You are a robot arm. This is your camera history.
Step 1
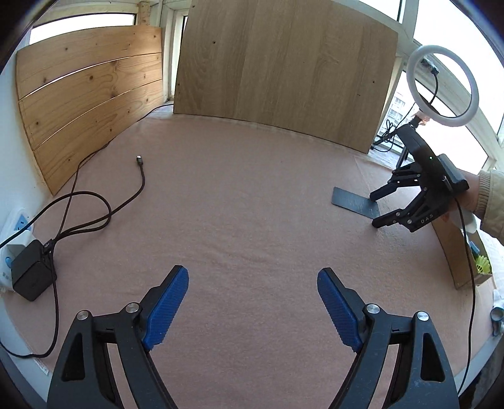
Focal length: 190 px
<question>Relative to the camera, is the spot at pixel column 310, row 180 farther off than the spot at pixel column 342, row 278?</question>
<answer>Yes</answer>
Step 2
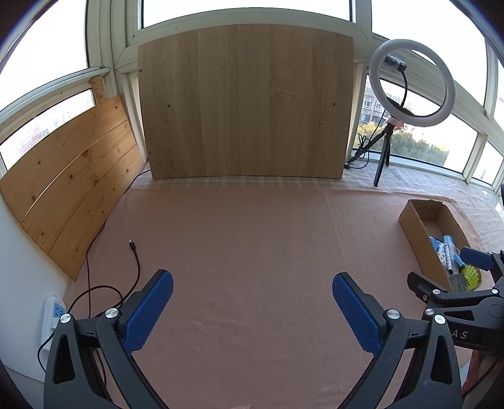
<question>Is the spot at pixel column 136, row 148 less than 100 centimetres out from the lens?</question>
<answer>Yes</answer>
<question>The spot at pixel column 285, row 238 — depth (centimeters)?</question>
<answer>Approximately 36.9 centimetres</answer>
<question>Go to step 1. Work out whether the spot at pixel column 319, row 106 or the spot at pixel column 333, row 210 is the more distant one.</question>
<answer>The spot at pixel column 319, row 106</answer>
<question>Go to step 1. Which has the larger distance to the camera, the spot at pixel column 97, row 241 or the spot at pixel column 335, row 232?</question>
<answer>The spot at pixel column 335, row 232</answer>
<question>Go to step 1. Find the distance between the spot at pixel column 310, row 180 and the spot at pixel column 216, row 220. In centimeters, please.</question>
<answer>Approximately 17.8 centimetres</answer>
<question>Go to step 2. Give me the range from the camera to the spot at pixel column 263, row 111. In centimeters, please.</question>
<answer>Approximately 42.2 centimetres</answer>
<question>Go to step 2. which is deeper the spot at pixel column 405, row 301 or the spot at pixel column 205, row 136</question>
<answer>The spot at pixel column 205, row 136</answer>
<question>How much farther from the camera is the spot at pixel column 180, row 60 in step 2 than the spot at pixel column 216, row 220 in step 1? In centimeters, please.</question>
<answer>11.4 centimetres</answer>
